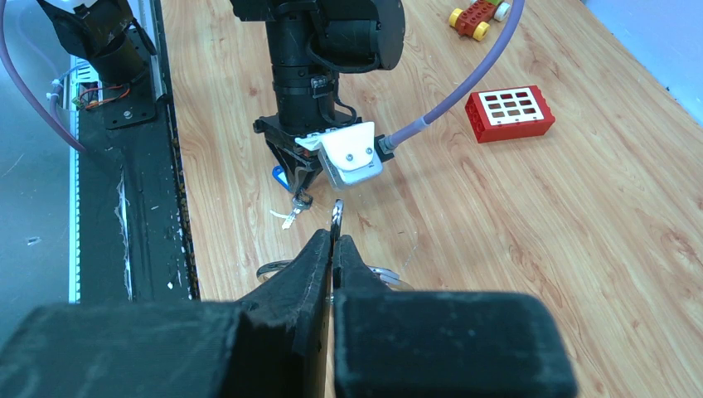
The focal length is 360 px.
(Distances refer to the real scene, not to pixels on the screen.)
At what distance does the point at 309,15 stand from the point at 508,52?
1.343ft

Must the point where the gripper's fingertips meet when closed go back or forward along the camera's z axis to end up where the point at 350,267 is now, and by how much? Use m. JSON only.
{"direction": "back", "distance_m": 0.047}

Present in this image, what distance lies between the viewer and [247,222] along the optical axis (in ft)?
1.422

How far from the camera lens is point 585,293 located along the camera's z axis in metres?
0.396

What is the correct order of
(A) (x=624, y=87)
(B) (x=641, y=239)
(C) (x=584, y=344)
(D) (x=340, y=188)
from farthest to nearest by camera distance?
(A) (x=624, y=87) > (B) (x=641, y=239) > (C) (x=584, y=344) > (D) (x=340, y=188)

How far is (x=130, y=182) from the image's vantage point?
45.7cm

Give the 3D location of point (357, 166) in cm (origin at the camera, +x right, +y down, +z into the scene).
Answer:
(0.8, -2.5, 28.5)

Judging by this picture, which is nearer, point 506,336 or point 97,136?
point 506,336

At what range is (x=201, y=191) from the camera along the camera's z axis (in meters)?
0.452

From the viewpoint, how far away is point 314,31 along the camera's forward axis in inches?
11.47

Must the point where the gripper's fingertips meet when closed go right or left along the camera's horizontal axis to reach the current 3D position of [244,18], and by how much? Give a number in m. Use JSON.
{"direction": "left", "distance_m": 0.076}

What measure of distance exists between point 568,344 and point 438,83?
37.9 centimetres

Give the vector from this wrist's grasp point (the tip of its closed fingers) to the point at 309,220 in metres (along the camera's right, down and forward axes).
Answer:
(-0.041, 0.010, 0.286)

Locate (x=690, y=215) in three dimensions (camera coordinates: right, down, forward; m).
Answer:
(0.425, 0.024, 0.438)

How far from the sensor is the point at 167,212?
0.439m

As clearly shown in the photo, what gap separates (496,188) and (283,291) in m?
0.425

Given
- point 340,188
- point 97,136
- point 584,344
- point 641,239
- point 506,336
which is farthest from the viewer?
point 97,136

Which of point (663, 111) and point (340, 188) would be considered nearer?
point (340, 188)

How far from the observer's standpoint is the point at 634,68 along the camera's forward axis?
0.551 m

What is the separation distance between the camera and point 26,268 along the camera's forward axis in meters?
0.405

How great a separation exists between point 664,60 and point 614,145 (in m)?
0.195

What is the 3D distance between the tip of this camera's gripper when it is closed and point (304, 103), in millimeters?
204

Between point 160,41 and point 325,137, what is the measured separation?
17.90 inches

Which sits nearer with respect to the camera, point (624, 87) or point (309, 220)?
point (309, 220)

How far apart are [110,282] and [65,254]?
0.070 m

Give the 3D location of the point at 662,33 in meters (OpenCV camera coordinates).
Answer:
(0.479, -0.249, 0.537)

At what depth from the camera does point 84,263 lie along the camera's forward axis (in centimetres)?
40.7
